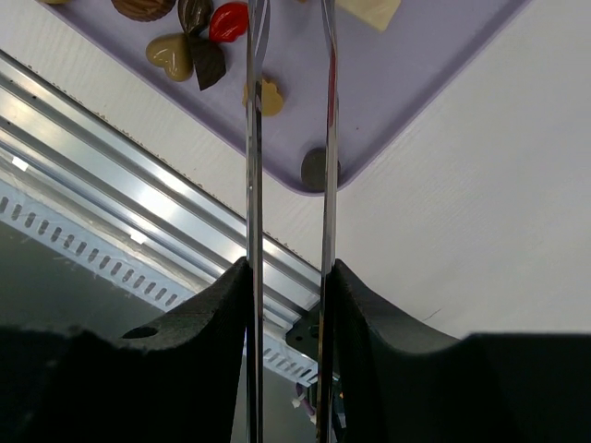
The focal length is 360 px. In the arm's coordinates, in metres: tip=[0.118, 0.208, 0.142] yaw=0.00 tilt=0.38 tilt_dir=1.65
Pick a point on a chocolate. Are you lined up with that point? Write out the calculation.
Chocolate: pixel (187, 17)
Where the gripper would land: (298, 166)
Offset right in the image: about -0.065 m
Offset up in the image: about 0.092 m
Image right, in the arm's axes = (cos(yaw), sin(yaw)) = (cos(0.00), sin(0.00)) = (1.000, 0.000)
Image up, in the arm's axes = (-sin(yaw), cos(yaw)) = (0.000, 1.000)
Move = offset right * image right + offset up * image up = -0.065 * (1.000, 0.000) + 0.092 * (0.000, 1.000) = (-0.065, 0.092) m
Goal = tip + move = (0.118, 0.208) + (-0.065, 0.092) = (0.053, 0.300) m
Distance to move = sqrt((-0.065)^2 + 0.092^2) = 0.113 m
Lined up (within 0.02 m)? 0.113 >= 0.02, so no
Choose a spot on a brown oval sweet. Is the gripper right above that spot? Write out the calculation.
Brown oval sweet: pixel (167, 51)
Where the gripper would land: (298, 166)
Offset right in the image: about -0.080 m
Offset up in the image: about 0.074 m
Image right, in the arm's axes = (cos(yaw), sin(yaw)) = (cos(0.00), sin(0.00)) = (1.000, 0.000)
Image up, in the arm's axes = (-sin(yaw), cos(yaw)) = (0.000, 1.000)
Move = offset right * image right + offset up * image up = -0.080 * (1.000, 0.000) + 0.074 * (0.000, 1.000) = (-0.080, 0.074) m
Goal = tip + move = (0.118, 0.208) + (-0.080, 0.074) = (0.038, 0.282) m
Distance to move = sqrt((-0.080)^2 + 0.074^2) = 0.109 m
Lined up (within 0.02 m)? 0.109 >= 0.02, so no
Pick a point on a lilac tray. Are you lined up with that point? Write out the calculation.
Lilac tray: pixel (392, 71)
Where the gripper would land: (298, 166)
Offset right in the image: about 0.059 m
Offset up in the image: about 0.063 m
Image right, in the arm's axes = (cos(yaw), sin(yaw)) = (cos(0.00), sin(0.00)) = (1.000, 0.000)
Image up, in the arm's axes = (-sin(yaw), cos(yaw)) = (0.000, 1.000)
Move = offset right * image right + offset up * image up = 0.059 * (1.000, 0.000) + 0.063 * (0.000, 1.000) = (0.059, 0.063) m
Goal = tip + move = (0.118, 0.208) + (0.059, 0.063) = (0.177, 0.271) m
Distance to move = sqrt(0.059^2 + 0.063^2) = 0.086 m
Lined up (within 0.02 m)? 0.086 >= 0.02, so no
